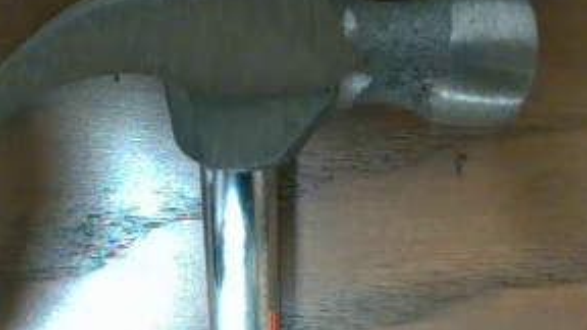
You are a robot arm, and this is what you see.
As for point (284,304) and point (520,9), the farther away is point (284,304).
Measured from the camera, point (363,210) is 9 centimetres away.
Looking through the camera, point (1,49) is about 8 centimetres away.
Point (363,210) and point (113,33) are 4 centimetres apart.
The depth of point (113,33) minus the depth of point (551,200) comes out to -2 centimetres.
